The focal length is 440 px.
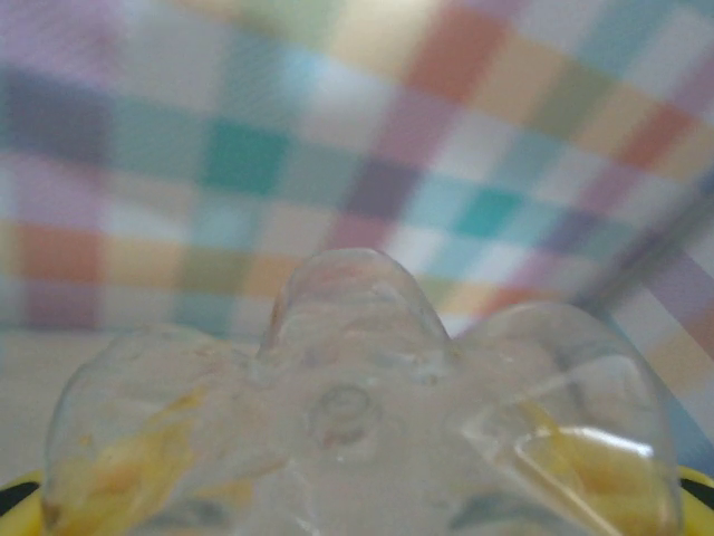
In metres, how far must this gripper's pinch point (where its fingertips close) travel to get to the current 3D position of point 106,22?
0.41

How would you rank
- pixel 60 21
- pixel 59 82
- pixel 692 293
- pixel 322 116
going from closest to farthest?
1. pixel 60 21
2. pixel 59 82
3. pixel 322 116
4. pixel 692 293

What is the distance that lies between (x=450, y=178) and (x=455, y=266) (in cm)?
17.9

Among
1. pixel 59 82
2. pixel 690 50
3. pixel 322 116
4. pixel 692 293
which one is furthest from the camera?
pixel 692 293

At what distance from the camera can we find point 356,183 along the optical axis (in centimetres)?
53.9

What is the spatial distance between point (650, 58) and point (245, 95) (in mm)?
469

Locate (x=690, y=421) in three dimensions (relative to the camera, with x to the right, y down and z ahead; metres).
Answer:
(0.565, 0.253, 0.721)

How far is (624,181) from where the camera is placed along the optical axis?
25.73 inches

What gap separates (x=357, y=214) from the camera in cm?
57.6

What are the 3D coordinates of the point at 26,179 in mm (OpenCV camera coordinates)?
(-327, -91, 437)

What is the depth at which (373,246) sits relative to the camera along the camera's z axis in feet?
2.05

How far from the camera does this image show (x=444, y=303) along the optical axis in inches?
30.18

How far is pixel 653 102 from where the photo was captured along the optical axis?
558 mm

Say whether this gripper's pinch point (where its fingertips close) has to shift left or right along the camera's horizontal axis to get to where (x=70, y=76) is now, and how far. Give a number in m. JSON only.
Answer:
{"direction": "left", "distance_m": 0.248}

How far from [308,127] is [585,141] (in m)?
0.37

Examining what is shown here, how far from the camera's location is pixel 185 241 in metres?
0.54

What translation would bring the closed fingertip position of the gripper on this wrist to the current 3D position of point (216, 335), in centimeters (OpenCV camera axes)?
(-20.8, 6.7, 58.6)

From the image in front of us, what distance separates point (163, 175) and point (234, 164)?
0.08 metres

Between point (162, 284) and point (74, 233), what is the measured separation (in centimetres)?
12.3

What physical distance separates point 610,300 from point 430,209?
0.49 metres

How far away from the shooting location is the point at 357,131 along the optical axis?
488mm

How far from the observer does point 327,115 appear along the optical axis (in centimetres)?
46.6

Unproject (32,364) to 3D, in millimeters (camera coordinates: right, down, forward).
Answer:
(-388, 116, 529)

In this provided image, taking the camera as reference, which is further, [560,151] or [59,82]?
[560,151]

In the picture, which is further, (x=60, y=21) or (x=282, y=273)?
(x=282, y=273)

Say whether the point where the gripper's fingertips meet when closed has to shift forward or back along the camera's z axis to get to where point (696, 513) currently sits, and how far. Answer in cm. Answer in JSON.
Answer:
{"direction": "back", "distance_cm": 3.5}

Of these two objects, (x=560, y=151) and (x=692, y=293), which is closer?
(x=560, y=151)
